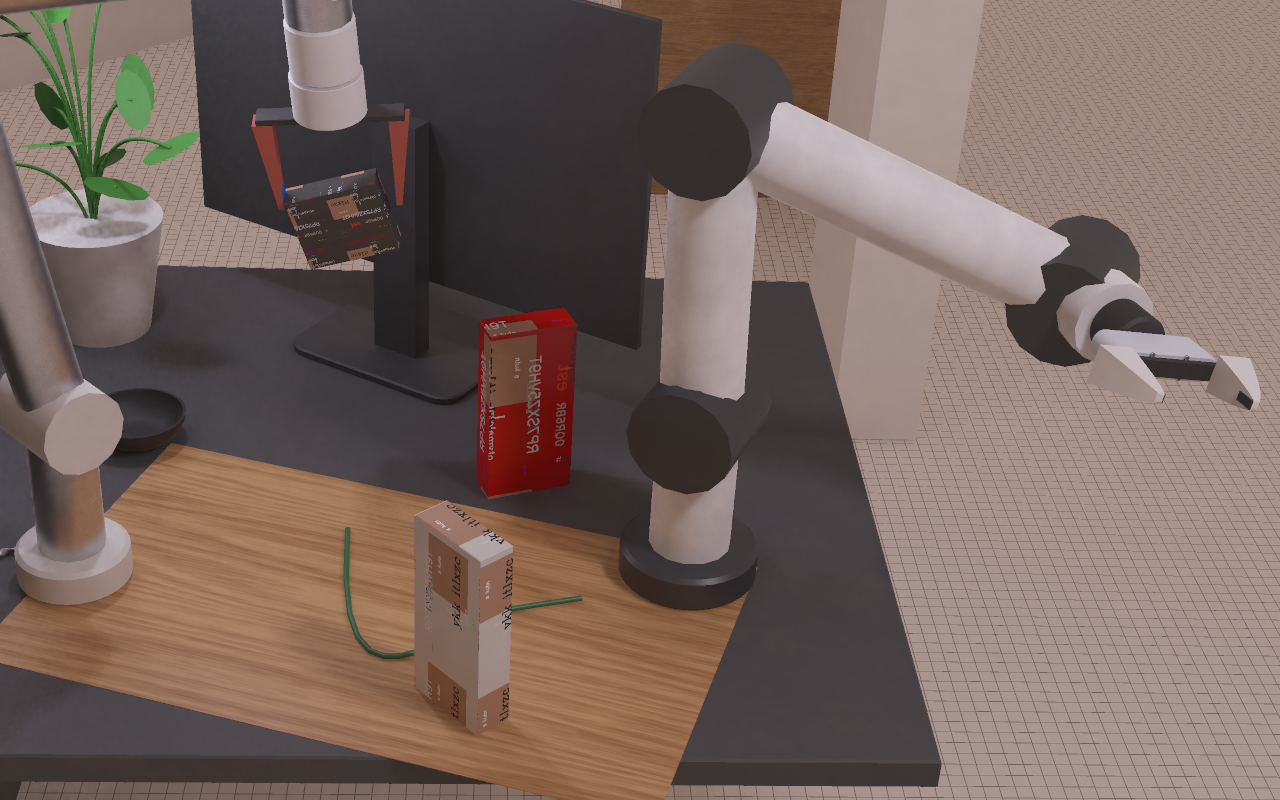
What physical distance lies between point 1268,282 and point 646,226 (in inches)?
94.86

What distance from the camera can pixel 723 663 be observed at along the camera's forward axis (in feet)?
5.58

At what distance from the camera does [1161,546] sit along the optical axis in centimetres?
311.0

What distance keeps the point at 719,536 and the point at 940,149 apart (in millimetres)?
1454

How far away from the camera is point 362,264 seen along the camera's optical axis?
12.422 ft

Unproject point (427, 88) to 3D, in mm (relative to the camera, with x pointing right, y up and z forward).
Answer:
(-217, 318, 1968)

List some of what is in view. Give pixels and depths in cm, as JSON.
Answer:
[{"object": "monitor", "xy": [479, 168], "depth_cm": 197.9}]

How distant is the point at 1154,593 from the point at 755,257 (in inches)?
48.24

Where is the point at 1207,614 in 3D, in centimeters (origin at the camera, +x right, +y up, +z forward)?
(87.0, -32.9, 295.9)

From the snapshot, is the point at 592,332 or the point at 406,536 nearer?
the point at 406,536

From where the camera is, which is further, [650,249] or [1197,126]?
[1197,126]

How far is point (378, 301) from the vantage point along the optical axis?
6.872 ft

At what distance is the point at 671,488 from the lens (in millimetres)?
1708

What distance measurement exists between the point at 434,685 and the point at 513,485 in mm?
322

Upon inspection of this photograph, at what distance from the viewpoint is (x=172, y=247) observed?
149.66 inches

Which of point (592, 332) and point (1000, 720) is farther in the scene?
point (1000, 720)

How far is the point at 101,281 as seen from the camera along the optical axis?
2.05 m

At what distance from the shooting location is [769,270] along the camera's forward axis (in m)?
3.87
